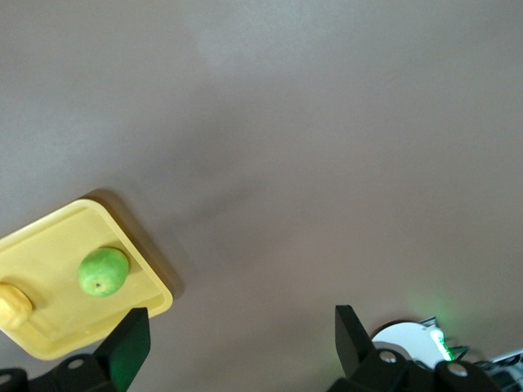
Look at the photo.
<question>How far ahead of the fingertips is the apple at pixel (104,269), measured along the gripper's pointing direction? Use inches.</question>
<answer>About 13.9 inches along the axis.</answer>
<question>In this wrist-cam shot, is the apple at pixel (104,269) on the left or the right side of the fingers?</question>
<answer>Left for the apple at pixel (104,269).</answer>
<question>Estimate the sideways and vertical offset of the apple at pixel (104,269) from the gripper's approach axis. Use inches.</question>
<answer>It's 9.9 inches to the left and 4.0 inches down in the gripper's frame.</answer>
